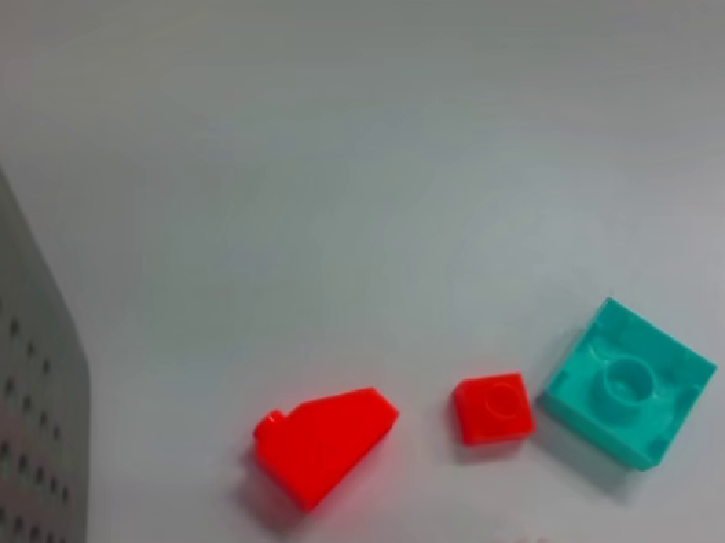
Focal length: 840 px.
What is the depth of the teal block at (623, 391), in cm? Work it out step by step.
Physical size ≈ 3.5 cm
Endpoints: (590, 443), (662, 332)
Size in the image = √((662 - 590)² + (443 - 332)²) = 132 px
Depth = focal length · physical size / size in the image = 840 · 3.5 / 132 = 22.3 cm
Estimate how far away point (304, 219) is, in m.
0.238
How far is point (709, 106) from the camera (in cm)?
25.5
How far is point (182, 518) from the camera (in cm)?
20.9
